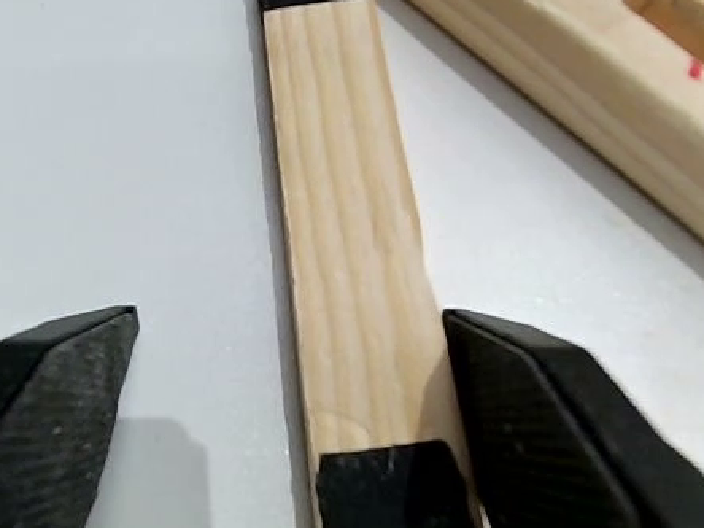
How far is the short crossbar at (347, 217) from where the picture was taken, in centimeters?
10 centimeters or so.
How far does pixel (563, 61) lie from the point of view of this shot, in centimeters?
It's 12 centimeters away.
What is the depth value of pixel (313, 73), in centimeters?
I'd estimate 12 centimeters.
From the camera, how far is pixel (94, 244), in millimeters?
The depth is 108 millimeters.
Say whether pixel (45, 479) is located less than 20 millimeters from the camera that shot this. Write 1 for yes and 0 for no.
0
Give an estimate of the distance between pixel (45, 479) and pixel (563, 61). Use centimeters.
The distance is about 13 centimeters.
